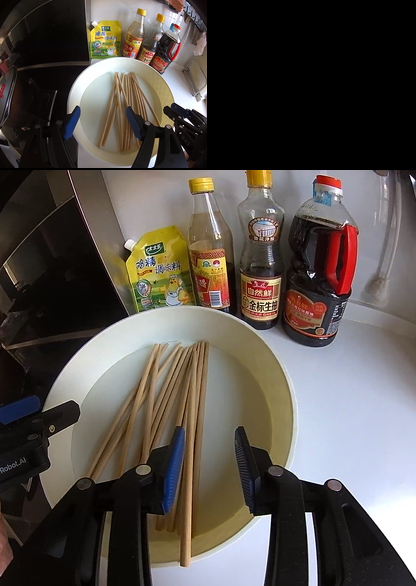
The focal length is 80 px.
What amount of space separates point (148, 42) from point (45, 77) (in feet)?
1.50

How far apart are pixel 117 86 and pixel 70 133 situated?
0.637 ft

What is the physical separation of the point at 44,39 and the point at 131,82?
371mm

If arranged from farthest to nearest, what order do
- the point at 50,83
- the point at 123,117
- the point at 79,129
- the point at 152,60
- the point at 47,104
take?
the point at 152,60
the point at 50,83
the point at 47,104
the point at 123,117
the point at 79,129

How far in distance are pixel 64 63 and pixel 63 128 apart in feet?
1.06

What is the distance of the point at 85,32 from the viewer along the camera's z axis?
208 mm

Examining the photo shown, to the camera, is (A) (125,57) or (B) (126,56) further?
(B) (126,56)

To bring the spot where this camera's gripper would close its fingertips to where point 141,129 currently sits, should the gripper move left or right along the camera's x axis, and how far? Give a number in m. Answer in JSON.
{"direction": "right", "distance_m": 0.038}

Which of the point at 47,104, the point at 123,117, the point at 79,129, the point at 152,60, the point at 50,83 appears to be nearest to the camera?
the point at 79,129

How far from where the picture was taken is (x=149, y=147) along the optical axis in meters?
0.04

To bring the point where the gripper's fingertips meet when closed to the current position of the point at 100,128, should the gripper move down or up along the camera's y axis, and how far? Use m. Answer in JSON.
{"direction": "down", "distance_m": 0.070}

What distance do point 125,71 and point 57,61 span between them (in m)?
0.30

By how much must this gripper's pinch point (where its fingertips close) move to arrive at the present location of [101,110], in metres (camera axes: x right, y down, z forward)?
(-0.003, 0.029, 0.074)

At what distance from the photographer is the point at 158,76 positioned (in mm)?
213

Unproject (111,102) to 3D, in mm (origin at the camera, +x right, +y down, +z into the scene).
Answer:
(23, 43, 214)

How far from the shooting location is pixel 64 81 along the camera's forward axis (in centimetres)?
27.6

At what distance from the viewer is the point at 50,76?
0.29 metres

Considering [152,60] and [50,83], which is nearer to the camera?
[50,83]

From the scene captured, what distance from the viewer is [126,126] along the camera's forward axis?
17.7 cm

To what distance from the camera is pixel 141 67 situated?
24.1 cm

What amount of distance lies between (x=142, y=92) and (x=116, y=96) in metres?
0.09

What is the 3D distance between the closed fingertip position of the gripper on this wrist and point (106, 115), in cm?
7.9

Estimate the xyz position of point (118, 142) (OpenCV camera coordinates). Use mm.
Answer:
(37, 140, 160)

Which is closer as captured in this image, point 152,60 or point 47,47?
point 47,47

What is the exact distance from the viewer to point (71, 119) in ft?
0.26

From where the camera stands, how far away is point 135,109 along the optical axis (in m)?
0.21

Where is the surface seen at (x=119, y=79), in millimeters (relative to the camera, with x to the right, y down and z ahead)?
(51, -24, 252)
